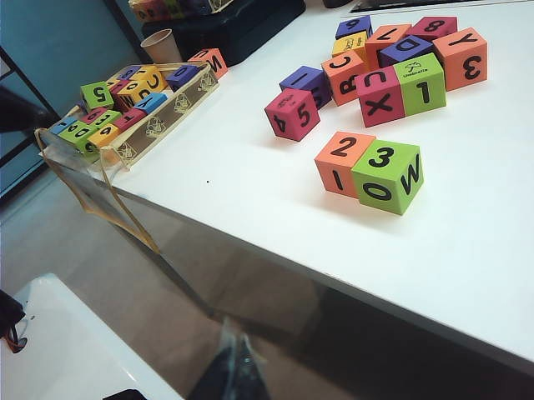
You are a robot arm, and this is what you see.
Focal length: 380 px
gripper lateral delta to the orange block at 345,147:
right 82 mm
the lime green block at 388,171 forward separation from the fingertips along the tool axis:
264 mm
remaining stroke from the jaw tips to the orange block at 345,147:
318 mm
the lime green block at 388,171 lateral position vs fingertips:
right 115 mm
